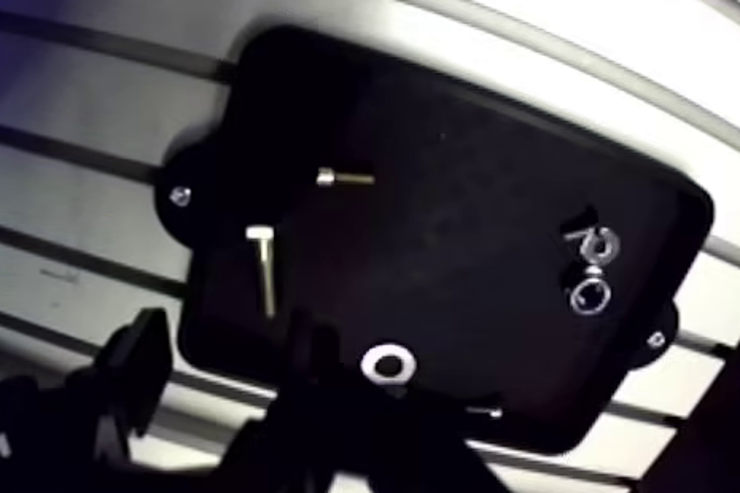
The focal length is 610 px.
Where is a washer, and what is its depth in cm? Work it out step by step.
Location: (385, 364)
Edges: (360, 364), (416, 364)
Size in pixels = 416 − 360 = 56 px
True size ≈ 2.5 cm
Distance from the camera = focal length × true size / size in pixels = 610 × 2.5 / 56 = 27.2 cm
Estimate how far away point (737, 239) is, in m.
0.241
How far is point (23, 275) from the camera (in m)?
0.267
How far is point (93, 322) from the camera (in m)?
0.277
